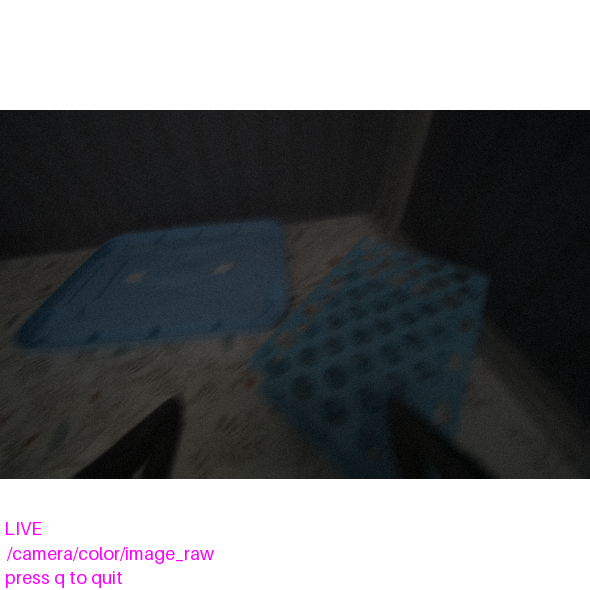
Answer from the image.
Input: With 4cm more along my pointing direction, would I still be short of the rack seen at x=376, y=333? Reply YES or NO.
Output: YES.
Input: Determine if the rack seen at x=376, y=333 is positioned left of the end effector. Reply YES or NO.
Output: NO.
